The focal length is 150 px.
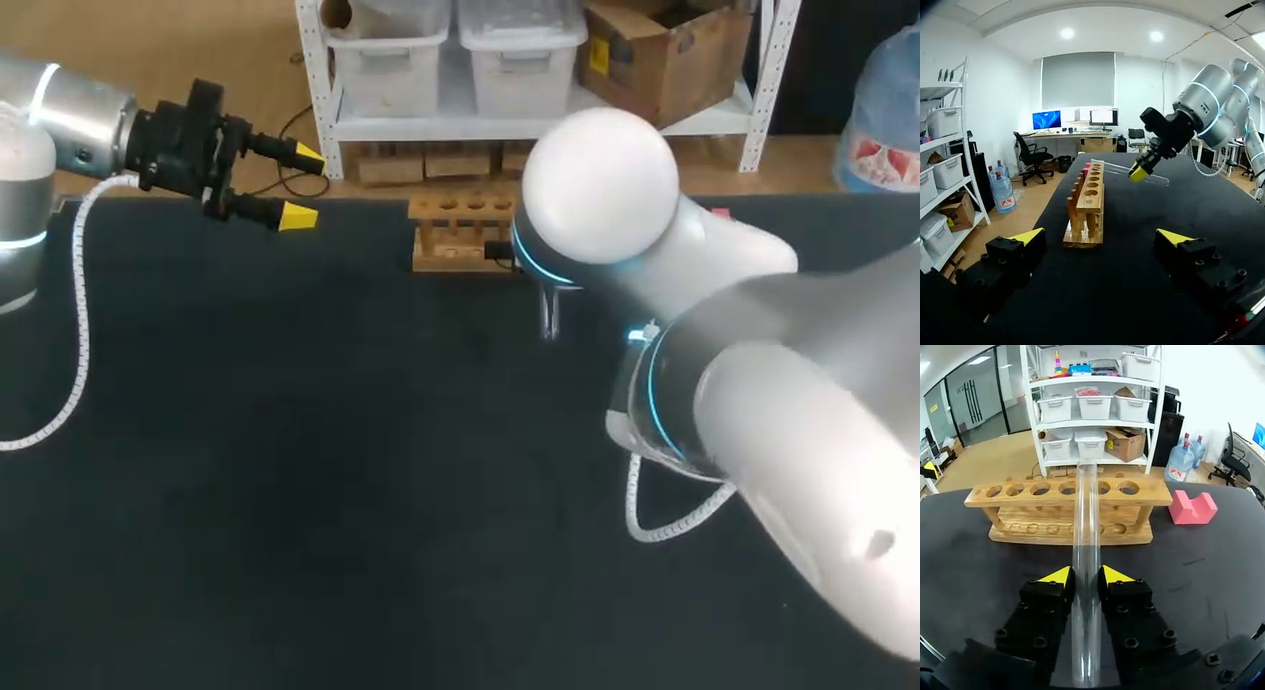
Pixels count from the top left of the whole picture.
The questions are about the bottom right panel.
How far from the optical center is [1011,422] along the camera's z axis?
245.2cm

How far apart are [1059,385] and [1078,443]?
2.512 ft

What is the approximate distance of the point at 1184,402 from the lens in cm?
123.1

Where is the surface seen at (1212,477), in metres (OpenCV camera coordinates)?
(1.683, -0.542, 1.590)

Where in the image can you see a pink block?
[1193,507]

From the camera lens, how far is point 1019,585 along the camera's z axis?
6.42 inches

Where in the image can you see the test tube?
(1085, 514)

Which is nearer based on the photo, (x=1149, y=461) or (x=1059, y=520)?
(x=1059, y=520)

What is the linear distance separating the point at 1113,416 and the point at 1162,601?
1.452 meters

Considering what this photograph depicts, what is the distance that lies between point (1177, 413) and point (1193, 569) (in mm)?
1718

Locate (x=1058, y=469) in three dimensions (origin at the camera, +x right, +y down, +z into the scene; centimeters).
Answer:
(-37.1, -52.6, 156.5)

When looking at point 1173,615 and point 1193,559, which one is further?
point 1193,559

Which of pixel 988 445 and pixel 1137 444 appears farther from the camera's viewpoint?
pixel 988 445

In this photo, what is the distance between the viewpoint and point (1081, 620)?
0.286 feet

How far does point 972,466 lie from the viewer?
1.859m

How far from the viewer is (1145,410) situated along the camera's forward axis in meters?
1.000

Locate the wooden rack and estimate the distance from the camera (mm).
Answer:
(1037, 533), 196 mm

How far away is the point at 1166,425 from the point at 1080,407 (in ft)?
2.970

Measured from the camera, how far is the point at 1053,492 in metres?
0.143

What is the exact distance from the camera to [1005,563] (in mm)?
180
